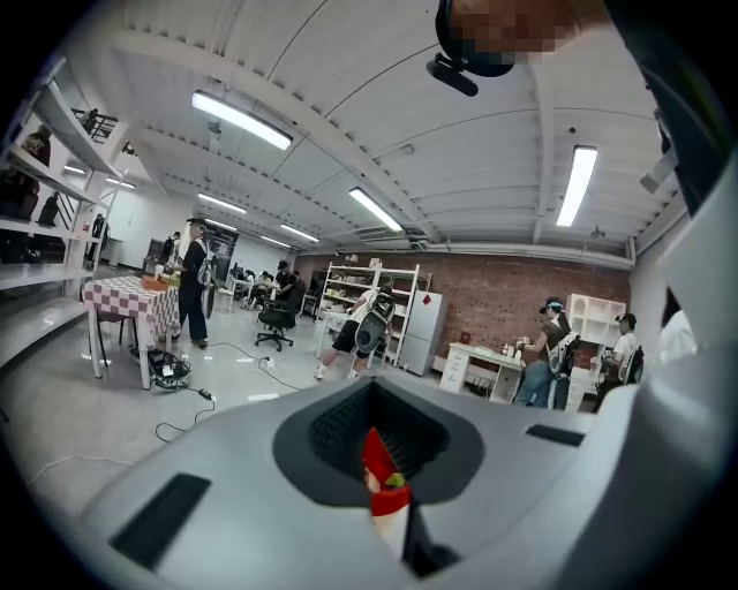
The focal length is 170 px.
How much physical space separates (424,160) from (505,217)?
146.1 centimetres

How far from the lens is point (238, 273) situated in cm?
426.1

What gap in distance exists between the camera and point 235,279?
4.19m

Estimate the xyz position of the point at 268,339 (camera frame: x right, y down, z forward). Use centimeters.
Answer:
(-159.8, 72.3, 246.4)

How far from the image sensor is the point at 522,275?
2.46 meters

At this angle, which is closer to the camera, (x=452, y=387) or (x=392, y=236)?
(x=452, y=387)

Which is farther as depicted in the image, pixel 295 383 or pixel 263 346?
pixel 263 346

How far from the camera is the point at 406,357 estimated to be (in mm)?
2975

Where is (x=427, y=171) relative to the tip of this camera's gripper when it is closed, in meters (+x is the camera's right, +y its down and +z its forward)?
(0.711, -1.589, 1.742)

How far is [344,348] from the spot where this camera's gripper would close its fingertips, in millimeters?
1967

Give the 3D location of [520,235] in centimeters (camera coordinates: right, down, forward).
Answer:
(268.0, -103.2, 243.2)

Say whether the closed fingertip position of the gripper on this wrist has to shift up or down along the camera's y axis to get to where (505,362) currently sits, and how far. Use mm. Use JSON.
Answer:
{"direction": "down", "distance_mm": 930}

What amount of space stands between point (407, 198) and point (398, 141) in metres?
1.06

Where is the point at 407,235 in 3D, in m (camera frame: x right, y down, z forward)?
(0.826, -1.267, 3.636)

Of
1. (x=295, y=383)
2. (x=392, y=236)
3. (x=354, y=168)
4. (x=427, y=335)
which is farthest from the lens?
(x=392, y=236)

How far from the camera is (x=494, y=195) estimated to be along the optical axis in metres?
1.84

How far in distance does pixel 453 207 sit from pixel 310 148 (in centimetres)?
225.4

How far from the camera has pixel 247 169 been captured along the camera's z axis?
7.443 ft

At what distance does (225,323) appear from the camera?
266.6 centimetres

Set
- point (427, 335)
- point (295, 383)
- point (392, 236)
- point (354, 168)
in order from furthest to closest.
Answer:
point (392, 236), point (427, 335), point (354, 168), point (295, 383)

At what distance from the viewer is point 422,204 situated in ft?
8.55

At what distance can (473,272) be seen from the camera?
3050mm

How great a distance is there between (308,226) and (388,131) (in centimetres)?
389.9

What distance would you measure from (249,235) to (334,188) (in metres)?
3.90

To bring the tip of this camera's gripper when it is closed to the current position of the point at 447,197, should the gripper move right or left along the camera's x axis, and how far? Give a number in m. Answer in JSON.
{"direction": "right", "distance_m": 1.142}

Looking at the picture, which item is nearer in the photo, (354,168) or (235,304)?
(354,168)

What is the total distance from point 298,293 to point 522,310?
3783 mm
